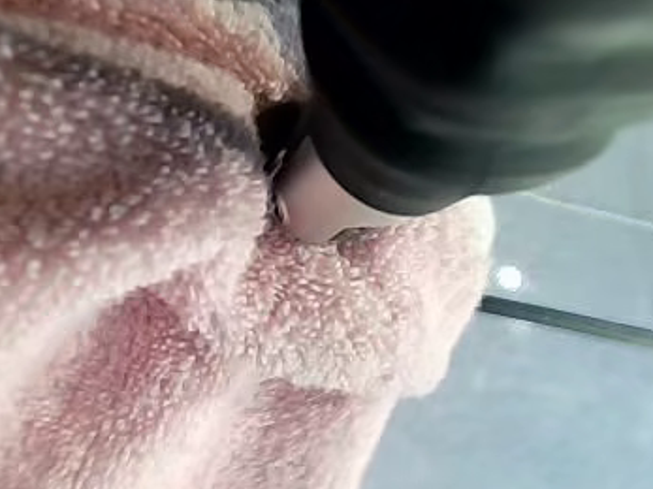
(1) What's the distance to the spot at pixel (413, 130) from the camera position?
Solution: Roughly 8.1 centimetres
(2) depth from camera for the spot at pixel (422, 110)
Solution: Roughly 7.6 centimetres
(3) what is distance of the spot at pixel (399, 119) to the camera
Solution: Roughly 8.0 centimetres
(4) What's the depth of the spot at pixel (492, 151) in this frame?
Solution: Roughly 8.2 centimetres
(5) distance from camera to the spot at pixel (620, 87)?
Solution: Roughly 6.9 centimetres
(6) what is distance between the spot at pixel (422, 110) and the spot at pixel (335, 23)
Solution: Roughly 1.5 centimetres
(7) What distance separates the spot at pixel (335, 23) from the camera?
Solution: Roughly 7.4 centimetres
